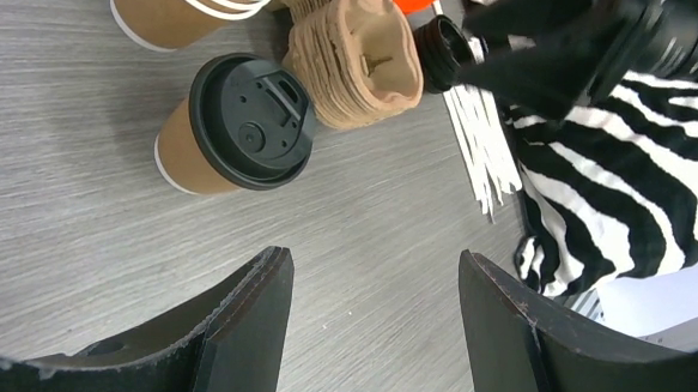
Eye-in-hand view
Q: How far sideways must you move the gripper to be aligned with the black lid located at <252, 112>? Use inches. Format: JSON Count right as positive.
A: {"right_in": -3.0}
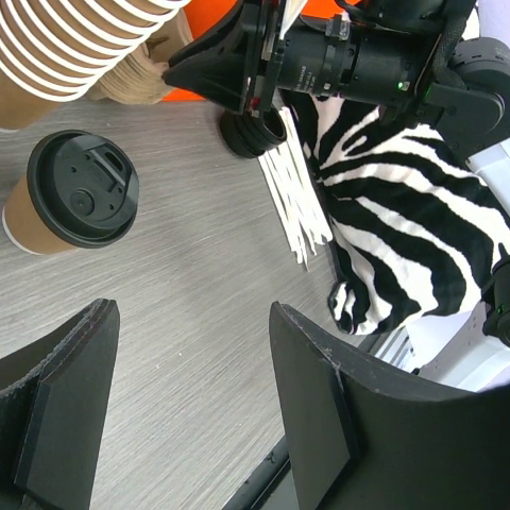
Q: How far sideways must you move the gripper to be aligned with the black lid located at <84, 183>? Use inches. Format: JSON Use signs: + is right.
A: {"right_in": -3.1}
